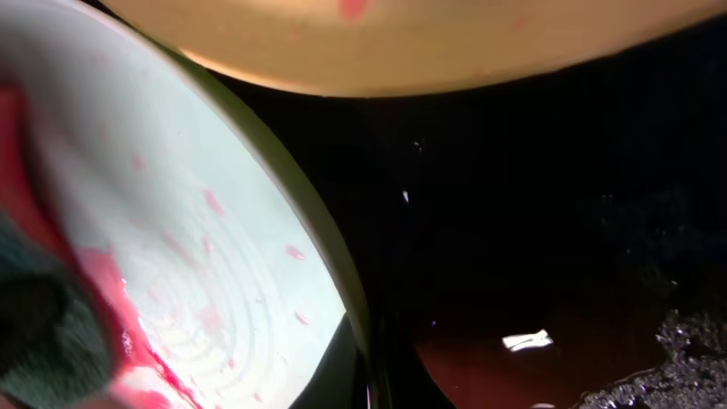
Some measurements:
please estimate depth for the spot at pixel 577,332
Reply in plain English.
The distance from the camera to the spot at pixel 577,332 is 0.081 metres.
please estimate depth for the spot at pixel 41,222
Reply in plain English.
The distance from the camera to the spot at pixel 41,222 is 0.138 metres.
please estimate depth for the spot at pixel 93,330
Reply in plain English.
The distance from the camera to the spot at pixel 93,330 is 0.147 metres.
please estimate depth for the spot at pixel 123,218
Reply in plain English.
The distance from the camera to the spot at pixel 123,218 is 0.131 metres.
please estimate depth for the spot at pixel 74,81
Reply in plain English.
The distance from the camera to the spot at pixel 74,81 is 0.114 metres.
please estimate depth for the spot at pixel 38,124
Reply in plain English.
The distance from the camera to the spot at pixel 38,124 is 0.127 metres.
